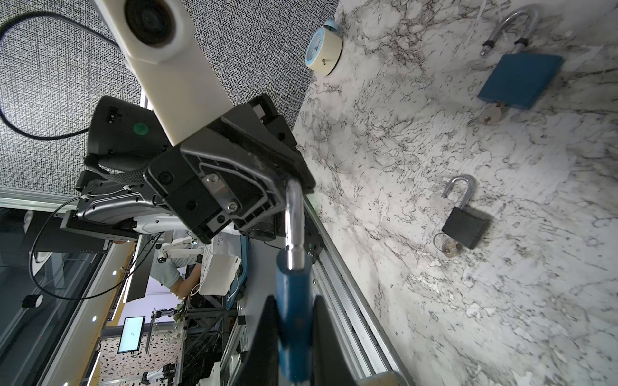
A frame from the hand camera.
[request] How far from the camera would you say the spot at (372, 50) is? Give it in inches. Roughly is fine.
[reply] 16
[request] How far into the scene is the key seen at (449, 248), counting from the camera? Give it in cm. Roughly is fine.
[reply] 22
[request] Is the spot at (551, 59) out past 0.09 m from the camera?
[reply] Yes
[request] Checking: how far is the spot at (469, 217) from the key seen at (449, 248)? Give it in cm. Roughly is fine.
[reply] 4
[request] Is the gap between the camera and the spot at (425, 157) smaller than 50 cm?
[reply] Yes
